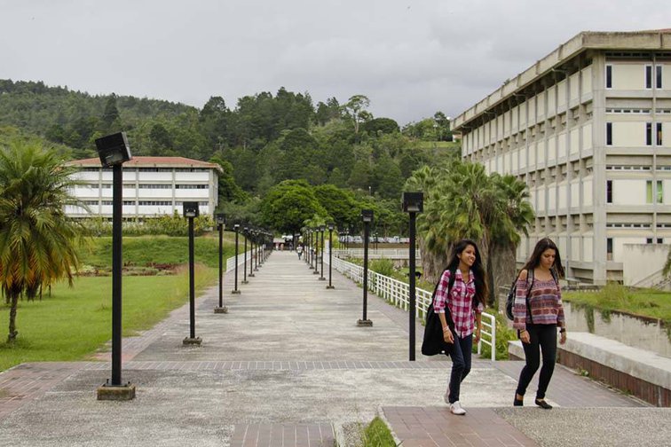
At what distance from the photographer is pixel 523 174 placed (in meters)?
56.6

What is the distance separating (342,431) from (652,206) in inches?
1666

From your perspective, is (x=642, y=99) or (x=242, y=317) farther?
(x=642, y=99)

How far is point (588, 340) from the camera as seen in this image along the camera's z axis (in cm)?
1198

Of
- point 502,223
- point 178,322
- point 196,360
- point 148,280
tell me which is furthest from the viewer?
point 148,280

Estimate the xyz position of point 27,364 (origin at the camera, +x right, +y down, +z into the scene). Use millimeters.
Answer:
(-4577, 2101, 11750)

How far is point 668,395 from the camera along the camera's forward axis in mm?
8711

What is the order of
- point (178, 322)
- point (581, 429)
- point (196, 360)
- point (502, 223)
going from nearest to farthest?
point (581, 429), point (196, 360), point (178, 322), point (502, 223)

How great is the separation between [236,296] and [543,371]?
23.3 metres

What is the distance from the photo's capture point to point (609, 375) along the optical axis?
1029 centimetres

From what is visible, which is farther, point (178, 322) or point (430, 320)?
point (178, 322)

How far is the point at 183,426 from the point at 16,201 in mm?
8686

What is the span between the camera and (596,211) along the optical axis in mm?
44500

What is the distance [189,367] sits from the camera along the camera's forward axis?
11477 millimetres

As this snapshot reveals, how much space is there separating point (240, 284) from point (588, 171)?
21583 mm

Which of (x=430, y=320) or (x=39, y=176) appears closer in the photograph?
(x=430, y=320)

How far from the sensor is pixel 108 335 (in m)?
17.7

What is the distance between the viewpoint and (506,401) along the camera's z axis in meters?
9.13

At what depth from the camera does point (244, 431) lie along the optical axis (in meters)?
7.47

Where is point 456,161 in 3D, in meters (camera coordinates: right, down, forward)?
(6.79, -3.46, 44.38)

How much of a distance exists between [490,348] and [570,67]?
121ft

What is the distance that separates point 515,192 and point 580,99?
998 centimetres

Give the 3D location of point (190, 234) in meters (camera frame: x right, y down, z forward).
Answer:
(-2.88, 0.22, 15.72)
